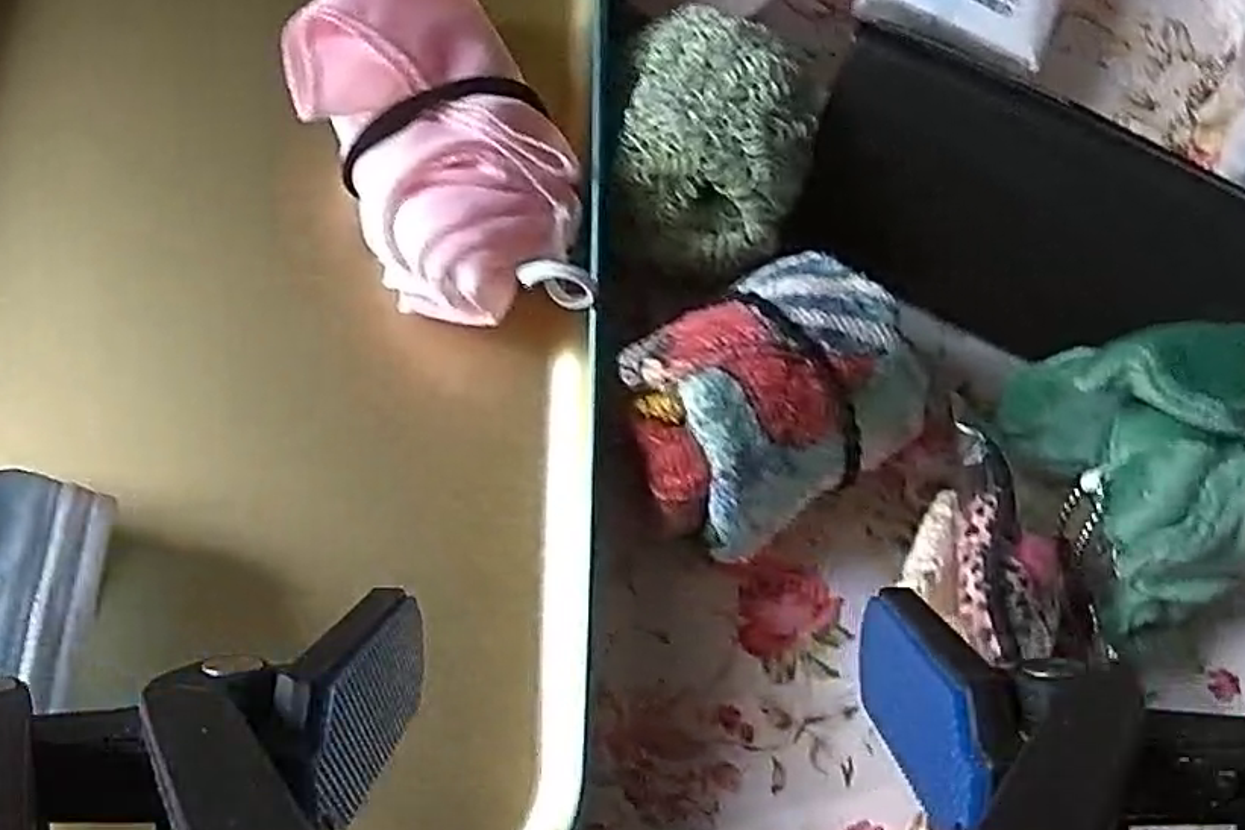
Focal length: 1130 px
**Question:** Is the red-and-teal rolled cloth near 771,405 wider than what fits between fingers that open to 1 inch? (Y/N)
**Answer:** Y

**Question:** Is the green knitted roll skinnier than 3.8 inches? (Y/N)
**Answer:** Y

**Question:** Relative to the black flat case near 1077,226, which way is the pink rolled cloth near 429,154 in the photo: right or left?
**Answer:** Left

**Question:** which way does the pink rolled cloth near 429,154 need to move to get to the green plush toy? left or right?
**Answer:** Right

